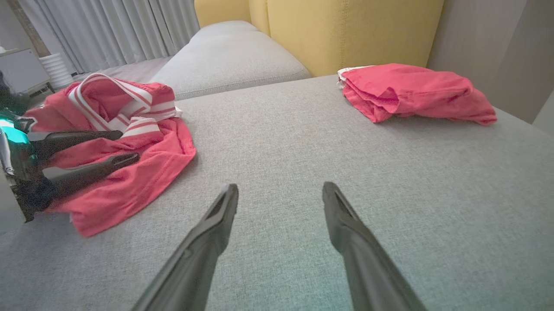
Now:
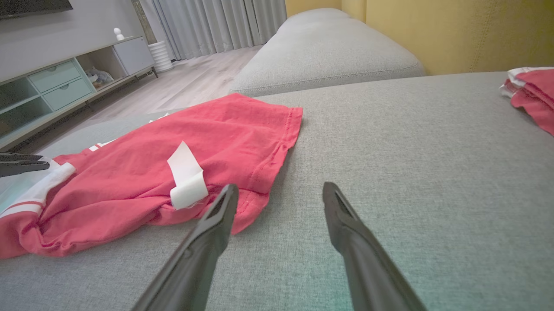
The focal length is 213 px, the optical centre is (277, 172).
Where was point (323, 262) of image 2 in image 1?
[198, 210]
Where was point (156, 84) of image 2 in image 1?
hidden
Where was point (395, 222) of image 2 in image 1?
[249, 176]
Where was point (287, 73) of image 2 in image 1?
[194, 82]
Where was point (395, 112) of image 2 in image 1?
[265, 107]
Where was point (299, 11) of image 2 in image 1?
[211, 22]
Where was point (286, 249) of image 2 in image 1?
[171, 209]
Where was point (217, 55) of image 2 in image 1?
[127, 67]
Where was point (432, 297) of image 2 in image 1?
[264, 213]
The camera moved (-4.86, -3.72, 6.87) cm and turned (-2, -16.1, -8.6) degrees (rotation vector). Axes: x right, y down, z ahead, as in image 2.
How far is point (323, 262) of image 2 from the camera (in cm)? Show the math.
Match in image 1: (198, 210)
Lens distortion: small
Corrected for the turn = (198, 210) rotated by (2, 16.1, 8.6) degrees = (257, 193)
Parallax in y = 193 - 262 = -69 px
Pixels from centre = 193 - 172 = 21 px
Depth = (focal length * move down - pixels from centre * move ahead) / parallax = (213 * (-3.72) - 21 * 6.87) / (-69) = (-792.36 - 144.27) / (-69) = -936.63 / (-69) = 13.6 cm
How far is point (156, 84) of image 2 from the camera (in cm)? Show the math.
Match in image 1: hidden, so can't triangulate
Depth ~ 247.3 cm
